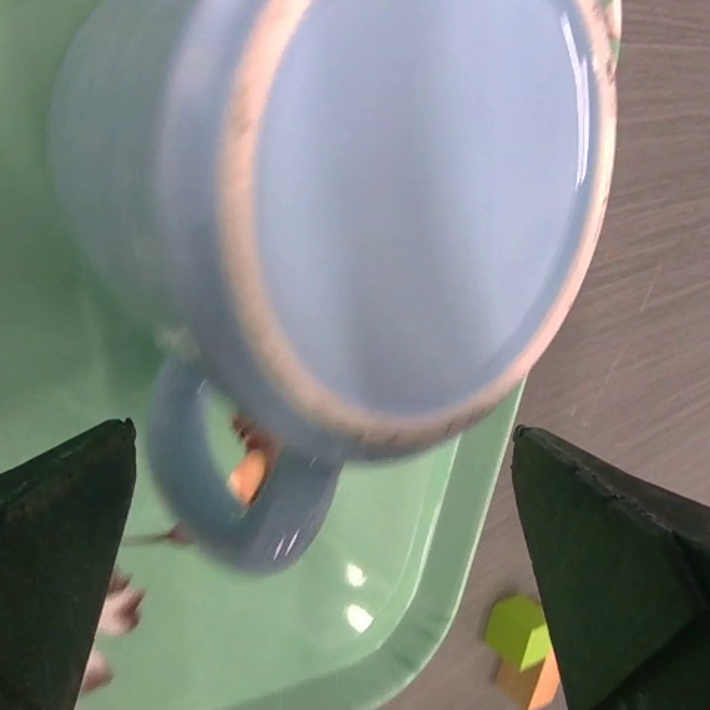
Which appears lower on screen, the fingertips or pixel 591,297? the fingertips
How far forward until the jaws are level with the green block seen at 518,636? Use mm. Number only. 20
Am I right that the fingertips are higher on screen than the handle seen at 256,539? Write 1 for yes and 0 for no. 1
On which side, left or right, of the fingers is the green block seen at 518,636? right
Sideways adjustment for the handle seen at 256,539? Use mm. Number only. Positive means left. 13
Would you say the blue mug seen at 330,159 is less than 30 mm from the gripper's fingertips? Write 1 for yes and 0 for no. 0
